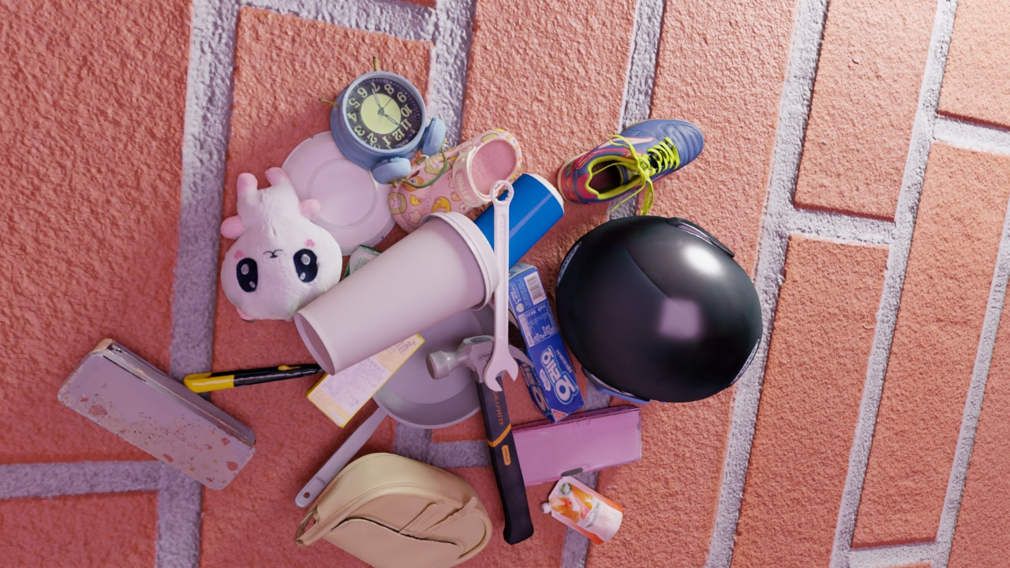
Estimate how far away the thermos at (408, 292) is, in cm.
84.2
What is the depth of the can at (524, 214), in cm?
96.1
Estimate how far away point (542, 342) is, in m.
0.989
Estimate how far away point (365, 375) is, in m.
0.889
